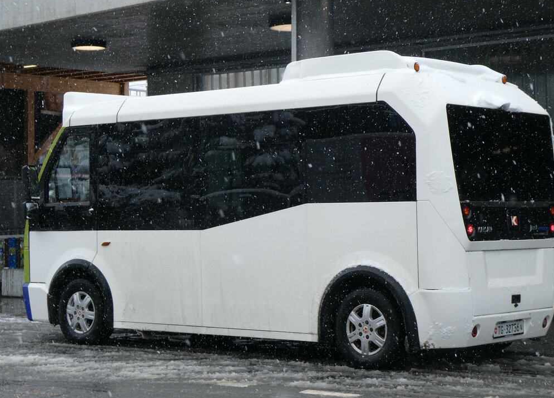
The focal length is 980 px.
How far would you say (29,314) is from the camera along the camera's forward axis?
12.4 m

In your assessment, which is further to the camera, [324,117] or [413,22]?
[413,22]

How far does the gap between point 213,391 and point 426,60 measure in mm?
3965

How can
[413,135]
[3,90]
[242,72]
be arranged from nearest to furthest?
[413,135] → [242,72] → [3,90]

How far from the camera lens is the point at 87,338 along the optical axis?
11.8m

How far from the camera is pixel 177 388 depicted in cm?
852

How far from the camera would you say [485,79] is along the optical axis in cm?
1038

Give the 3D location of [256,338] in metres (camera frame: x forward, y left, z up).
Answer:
(12.45, 0.26, -1.77)

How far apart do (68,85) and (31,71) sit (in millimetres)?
3002

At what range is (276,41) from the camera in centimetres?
2053

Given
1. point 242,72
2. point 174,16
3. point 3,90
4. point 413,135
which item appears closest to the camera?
point 413,135

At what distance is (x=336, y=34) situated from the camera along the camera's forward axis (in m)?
19.3

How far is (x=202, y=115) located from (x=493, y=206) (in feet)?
11.1

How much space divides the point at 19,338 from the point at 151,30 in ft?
26.5

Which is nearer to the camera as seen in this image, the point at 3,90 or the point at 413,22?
the point at 413,22

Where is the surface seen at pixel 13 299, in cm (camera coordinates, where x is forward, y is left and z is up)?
(1944, 518, -198)

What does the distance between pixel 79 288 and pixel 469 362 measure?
188 inches

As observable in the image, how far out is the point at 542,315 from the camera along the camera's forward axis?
990 centimetres

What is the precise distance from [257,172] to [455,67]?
232 cm

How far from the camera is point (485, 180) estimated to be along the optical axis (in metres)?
9.37

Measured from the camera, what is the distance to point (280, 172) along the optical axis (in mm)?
10141

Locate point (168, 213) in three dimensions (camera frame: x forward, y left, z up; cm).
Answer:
(1110, 122, -16)

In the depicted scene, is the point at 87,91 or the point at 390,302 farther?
the point at 87,91
